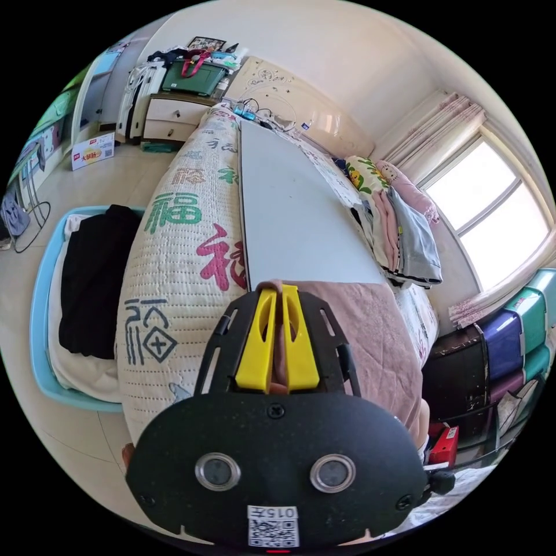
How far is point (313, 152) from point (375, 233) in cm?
111.7

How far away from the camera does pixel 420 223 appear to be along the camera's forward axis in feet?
1.812

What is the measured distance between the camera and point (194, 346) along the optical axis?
0.146 m

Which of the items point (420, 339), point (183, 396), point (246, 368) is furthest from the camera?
point (420, 339)

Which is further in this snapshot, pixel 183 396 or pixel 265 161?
pixel 265 161

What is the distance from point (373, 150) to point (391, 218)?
2.210 meters

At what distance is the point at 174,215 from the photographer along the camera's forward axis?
0.208 m

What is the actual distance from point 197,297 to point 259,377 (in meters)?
0.142

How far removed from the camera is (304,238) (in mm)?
335

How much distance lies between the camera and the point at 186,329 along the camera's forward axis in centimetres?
15.0

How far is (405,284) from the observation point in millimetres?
606

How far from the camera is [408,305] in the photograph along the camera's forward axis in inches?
23.35

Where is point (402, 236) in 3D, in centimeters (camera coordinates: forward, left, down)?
(50.5, -47.0, -18.4)

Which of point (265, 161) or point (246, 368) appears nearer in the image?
point (246, 368)

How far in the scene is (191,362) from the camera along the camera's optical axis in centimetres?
13.6

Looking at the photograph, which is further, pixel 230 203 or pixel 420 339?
pixel 420 339

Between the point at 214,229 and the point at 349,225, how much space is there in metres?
0.501

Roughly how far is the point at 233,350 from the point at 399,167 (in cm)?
244.3

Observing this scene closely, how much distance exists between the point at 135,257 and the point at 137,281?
0.140ft

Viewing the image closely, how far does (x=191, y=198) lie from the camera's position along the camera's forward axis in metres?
0.240

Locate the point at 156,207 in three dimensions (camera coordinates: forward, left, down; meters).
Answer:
(0.210, 0.212, -0.130)

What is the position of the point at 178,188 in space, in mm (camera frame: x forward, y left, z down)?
(241, 194, -181)

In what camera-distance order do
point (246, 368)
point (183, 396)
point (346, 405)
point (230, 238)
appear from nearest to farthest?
point (346, 405)
point (246, 368)
point (183, 396)
point (230, 238)
